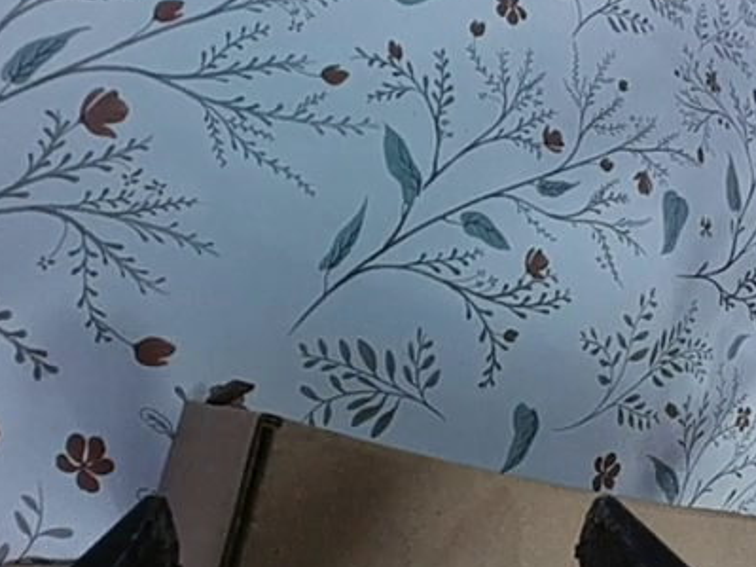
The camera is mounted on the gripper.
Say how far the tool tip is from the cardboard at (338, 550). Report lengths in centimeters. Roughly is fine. Close to 2 centimeters.
